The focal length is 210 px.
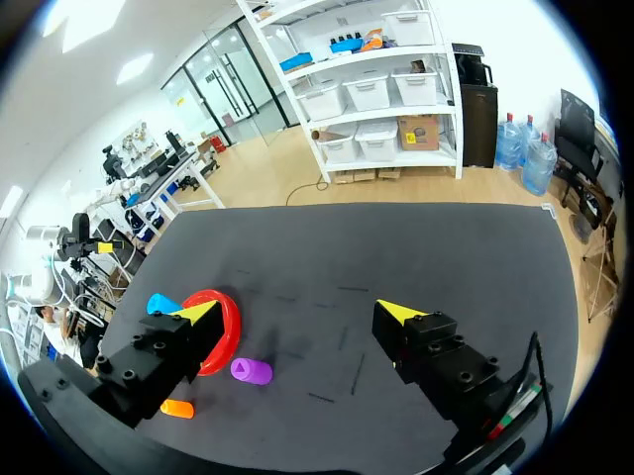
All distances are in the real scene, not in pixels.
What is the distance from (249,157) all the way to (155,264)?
105.36 inches

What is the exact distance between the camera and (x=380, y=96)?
3.375 feet

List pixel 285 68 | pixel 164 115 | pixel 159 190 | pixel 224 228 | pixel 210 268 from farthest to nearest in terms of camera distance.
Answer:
1. pixel 164 115
2. pixel 159 190
3. pixel 285 68
4. pixel 224 228
5. pixel 210 268

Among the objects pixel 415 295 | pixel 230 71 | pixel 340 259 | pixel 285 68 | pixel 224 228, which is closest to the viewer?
pixel 415 295

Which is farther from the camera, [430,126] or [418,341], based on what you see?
[430,126]

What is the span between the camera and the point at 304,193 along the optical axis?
1.75 meters

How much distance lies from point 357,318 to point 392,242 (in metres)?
0.13

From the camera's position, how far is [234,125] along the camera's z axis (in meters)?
3.80

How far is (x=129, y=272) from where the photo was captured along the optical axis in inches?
63.94

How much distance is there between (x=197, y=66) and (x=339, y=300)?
479.7 centimetres

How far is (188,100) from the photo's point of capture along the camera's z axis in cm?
344.7

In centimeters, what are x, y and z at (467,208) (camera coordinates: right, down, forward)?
(28.6, -4.1, 28.8)

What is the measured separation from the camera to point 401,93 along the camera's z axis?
95.3 centimetres

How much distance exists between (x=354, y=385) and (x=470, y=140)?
1593 millimetres

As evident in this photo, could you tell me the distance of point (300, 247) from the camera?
385 mm

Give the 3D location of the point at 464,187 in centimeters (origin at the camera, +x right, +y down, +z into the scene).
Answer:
(112.5, -31.1, 114.8)

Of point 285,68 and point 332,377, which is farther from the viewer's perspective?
point 285,68

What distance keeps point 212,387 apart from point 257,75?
412.1cm

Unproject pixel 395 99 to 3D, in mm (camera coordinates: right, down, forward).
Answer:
(599, -875, 1091)

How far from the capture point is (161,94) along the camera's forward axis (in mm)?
3215

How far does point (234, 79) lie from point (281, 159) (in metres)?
2.34

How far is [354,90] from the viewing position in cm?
106.0
